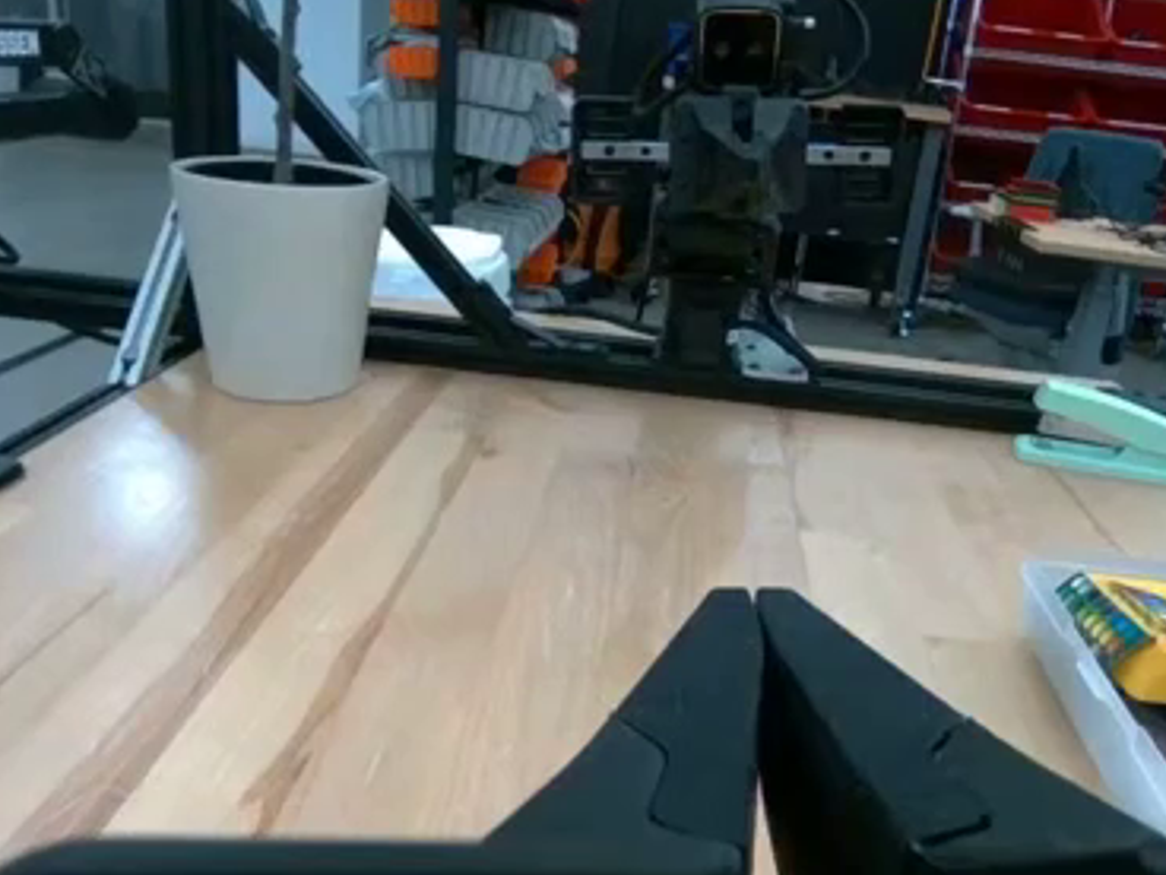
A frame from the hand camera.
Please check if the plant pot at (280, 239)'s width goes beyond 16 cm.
no
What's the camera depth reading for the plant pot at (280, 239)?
Relative to the camera, the plant pot at (280, 239) sits at a depth of 60.2 cm.
